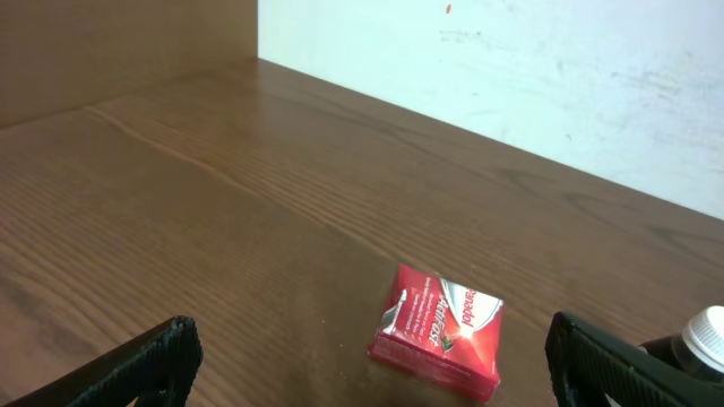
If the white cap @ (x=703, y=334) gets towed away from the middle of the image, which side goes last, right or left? Left
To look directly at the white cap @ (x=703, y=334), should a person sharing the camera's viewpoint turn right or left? Right
